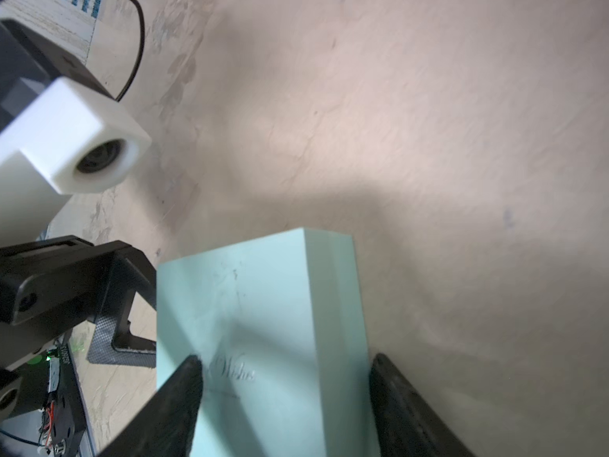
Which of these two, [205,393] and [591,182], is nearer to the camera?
[591,182]

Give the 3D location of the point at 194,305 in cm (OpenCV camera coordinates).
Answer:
(-4.9, 3.2, 11.4)

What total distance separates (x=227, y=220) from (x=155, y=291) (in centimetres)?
5.5

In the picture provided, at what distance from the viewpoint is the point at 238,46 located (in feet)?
0.547

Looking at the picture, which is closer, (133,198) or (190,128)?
(190,128)

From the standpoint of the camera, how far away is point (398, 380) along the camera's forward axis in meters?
0.084

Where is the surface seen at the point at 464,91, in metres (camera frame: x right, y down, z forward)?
(0.054, -0.043, 0.093)

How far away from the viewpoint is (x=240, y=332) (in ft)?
0.320

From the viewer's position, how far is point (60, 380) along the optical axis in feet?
0.960

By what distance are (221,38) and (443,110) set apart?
161mm

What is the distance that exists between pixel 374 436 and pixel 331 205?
0.269ft

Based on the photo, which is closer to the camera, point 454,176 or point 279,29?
point 454,176

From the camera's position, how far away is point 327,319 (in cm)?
8.9

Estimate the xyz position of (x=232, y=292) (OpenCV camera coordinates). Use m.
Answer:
(-0.029, 0.023, 0.102)

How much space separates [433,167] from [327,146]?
0.151 feet

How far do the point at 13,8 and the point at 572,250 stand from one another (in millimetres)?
654

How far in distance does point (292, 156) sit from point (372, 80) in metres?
0.047

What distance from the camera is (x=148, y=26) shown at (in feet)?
0.849

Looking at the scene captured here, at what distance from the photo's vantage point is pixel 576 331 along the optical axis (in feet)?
0.244

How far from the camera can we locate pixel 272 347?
88mm

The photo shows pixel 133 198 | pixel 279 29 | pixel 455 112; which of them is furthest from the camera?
pixel 133 198

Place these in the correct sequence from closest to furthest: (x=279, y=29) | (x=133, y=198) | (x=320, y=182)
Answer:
(x=320, y=182), (x=279, y=29), (x=133, y=198)

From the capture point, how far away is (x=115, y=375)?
233 mm
